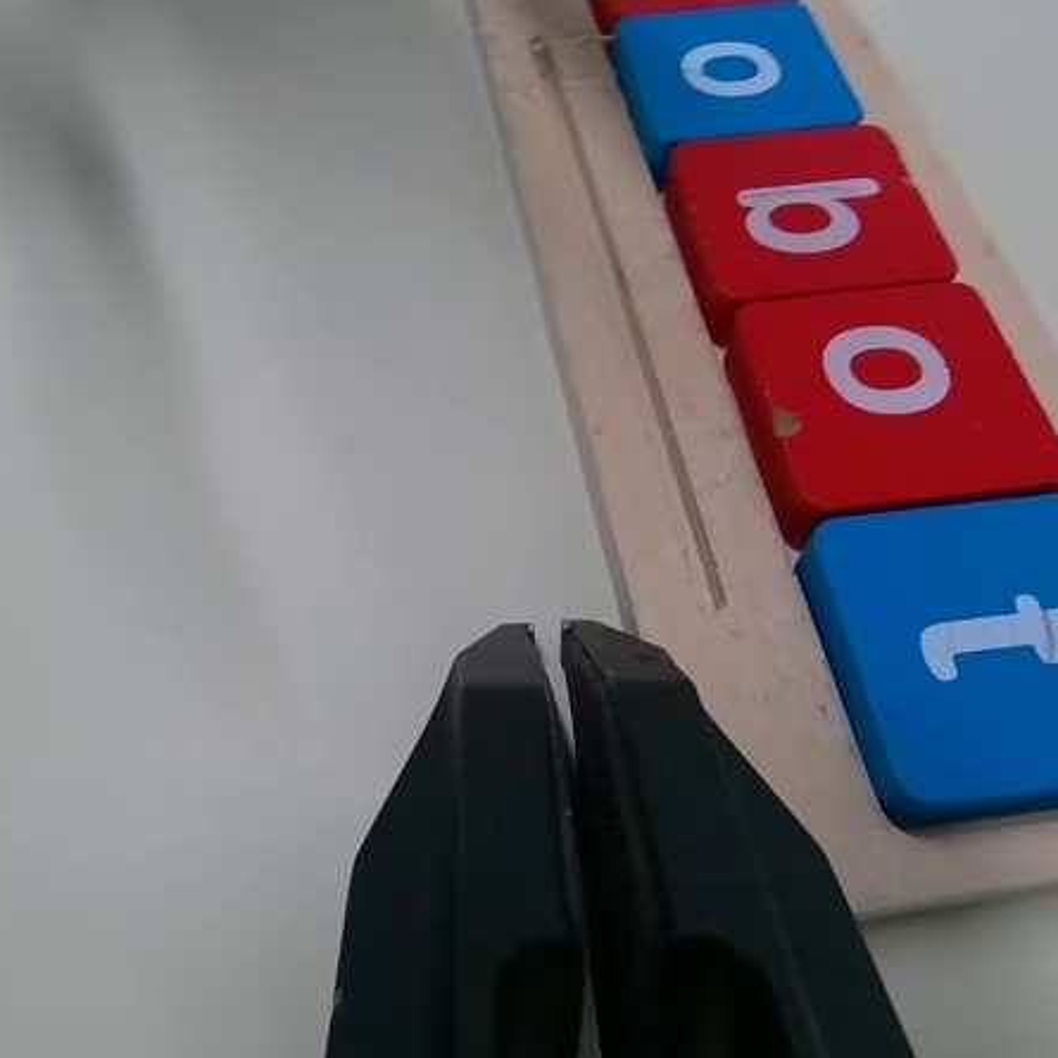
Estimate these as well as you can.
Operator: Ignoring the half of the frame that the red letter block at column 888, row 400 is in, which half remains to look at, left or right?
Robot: Left
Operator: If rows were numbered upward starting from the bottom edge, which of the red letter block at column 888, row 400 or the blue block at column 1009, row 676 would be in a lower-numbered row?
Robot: The blue block
